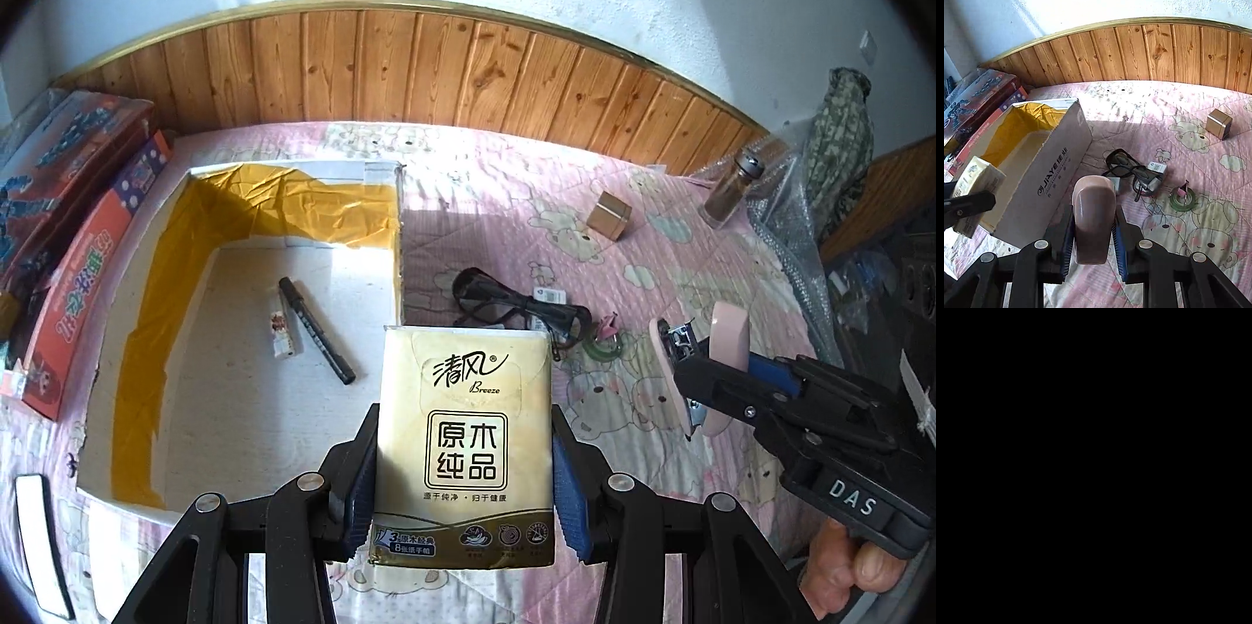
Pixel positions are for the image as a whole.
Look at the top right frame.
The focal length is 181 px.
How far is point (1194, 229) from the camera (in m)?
0.248
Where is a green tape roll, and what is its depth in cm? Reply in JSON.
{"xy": [1181, 199], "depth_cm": 28.4}
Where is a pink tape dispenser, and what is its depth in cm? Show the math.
Position in the image: (1093, 216)
Endpoints: (1074, 221), (1114, 218)
Span in the image = √((1114 - 1074)² + (221 - 218)²) = 40 px
Actual span ≈ 2.3 cm
Distance = focal length · actual span / span in the image = 181 · 2.3 / 40 = 10.4 cm
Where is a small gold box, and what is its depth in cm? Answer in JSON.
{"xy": [1219, 122], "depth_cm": 31.9}
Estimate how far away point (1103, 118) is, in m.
0.489
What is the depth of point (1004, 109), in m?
0.642
